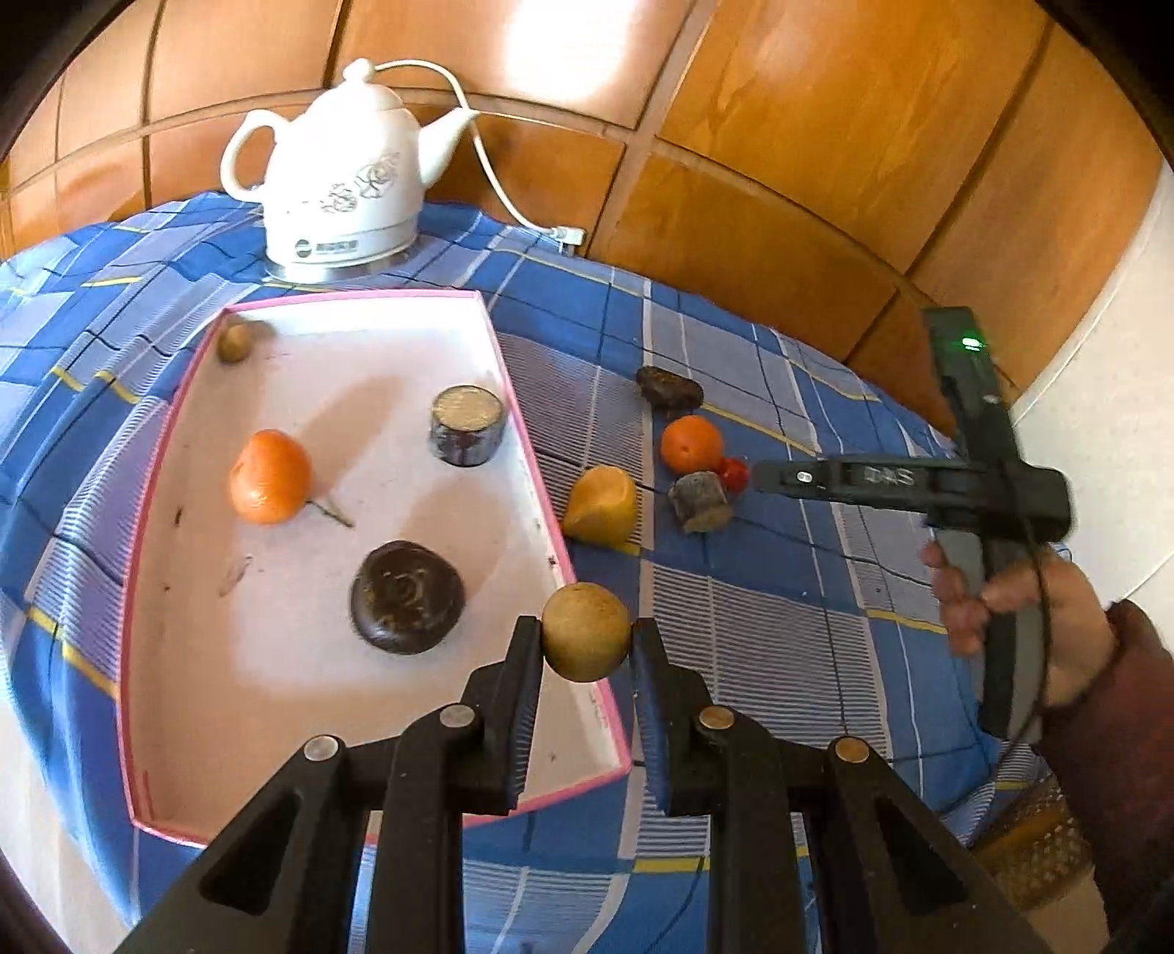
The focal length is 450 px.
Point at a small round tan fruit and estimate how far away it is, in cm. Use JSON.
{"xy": [585, 632], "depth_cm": 11.0}
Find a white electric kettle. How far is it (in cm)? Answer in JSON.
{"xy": [345, 177], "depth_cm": 23.9}
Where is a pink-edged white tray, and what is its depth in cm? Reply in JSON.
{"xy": [521, 445], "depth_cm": 21.7}
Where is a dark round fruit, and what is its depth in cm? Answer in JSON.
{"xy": [408, 606], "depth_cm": 15.5}
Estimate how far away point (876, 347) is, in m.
0.52
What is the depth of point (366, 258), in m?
0.31
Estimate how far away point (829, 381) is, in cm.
48.5
